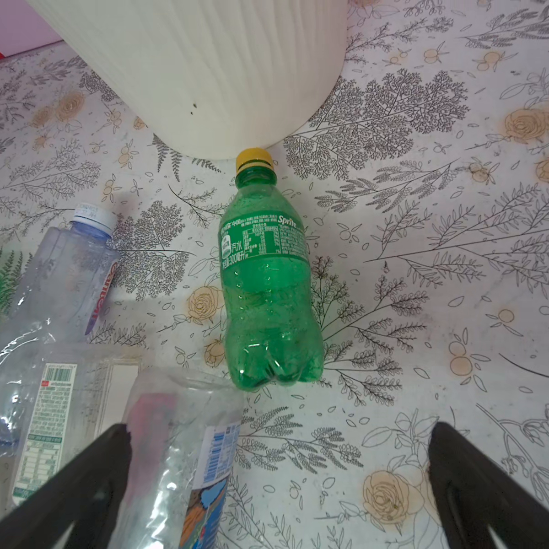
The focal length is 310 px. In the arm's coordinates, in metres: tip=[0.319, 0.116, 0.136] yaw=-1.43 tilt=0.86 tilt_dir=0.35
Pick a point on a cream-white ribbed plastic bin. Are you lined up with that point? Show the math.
Cream-white ribbed plastic bin: at (225, 71)
Going straight down, the gripper lands at: (321, 417)
Offset right in the image ≈ -0.040 m
Offset up in the image ≈ 0.201 m
Image right, in the arm's axes = (cos(yaw), sin(yaw)) = (cos(-1.43), sin(-1.43)) = (0.140, -0.990)
Image up, in the arm's axes = (-sin(yaw), cos(yaw)) = (0.990, 0.140)
Move = offset right × image right + offset up × image up = -0.040 × (0.140, -0.990) + 0.201 × (0.990, 0.140) = (0.193, 0.068) m
Target = tip + move = (0.319, 0.116) + (0.193, 0.068) = (0.512, 0.184) m
Length of the move = √(0.193² + 0.068²) = 0.205 m
Lined up (within 0.02 m)? 0.205 ≥ 0.02, so no
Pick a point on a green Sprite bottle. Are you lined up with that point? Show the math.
Green Sprite bottle: at (274, 349)
Going straight down, the gripper lands at: (321, 417)
Offset right in the image ≈ -0.017 m
Offset up in the image ≈ 0.036 m
Image right, in the arm's axes = (cos(yaw), sin(yaw)) = (cos(-1.43), sin(-1.43)) = (0.140, -0.990)
Image up, in the arm's axes = (-sin(yaw), cos(yaw)) = (0.990, 0.140)
Move = offset right × image right + offset up × image up = -0.017 × (0.140, -0.990) + 0.036 × (0.990, 0.140) = (0.033, 0.022) m
Target = tip + move = (0.319, 0.116) + (0.033, 0.022) = (0.352, 0.138) m
Length of the move = √(0.033² + 0.022²) = 0.040 m
Lined up (within 0.02 m)? 0.040 ≥ 0.02, so no
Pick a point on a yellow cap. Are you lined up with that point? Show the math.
Yellow cap: at (253, 157)
Going straight down, the gripper lands at: (321, 417)
Offset right in the image ≈ -0.035 m
Offset up in the image ≈ 0.171 m
Image right, in the arm's axes = (cos(yaw), sin(yaw)) = (cos(-1.43), sin(-1.43)) = (0.140, -0.990)
Image up, in the arm's axes = (-sin(yaw), cos(yaw)) = (0.990, 0.140)
Move = offset right × image right + offset up × image up = -0.035 × (0.140, -0.990) + 0.171 × (0.990, 0.140) = (0.164, 0.059) m
Target = tip + move = (0.319, 0.116) + (0.164, 0.059) = (0.483, 0.175) m
Length of the move = √(0.164² + 0.059²) = 0.174 m
Lined up (within 0.02 m)? 0.174 ≥ 0.02, so no
